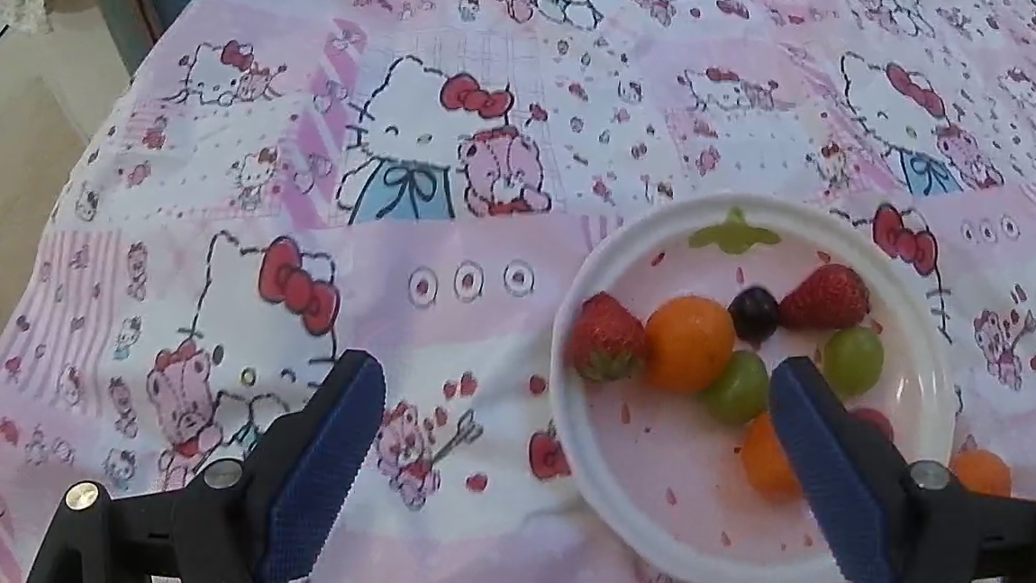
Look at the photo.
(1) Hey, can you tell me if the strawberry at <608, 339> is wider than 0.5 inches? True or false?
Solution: true
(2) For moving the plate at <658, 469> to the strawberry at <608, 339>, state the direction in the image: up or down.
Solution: up
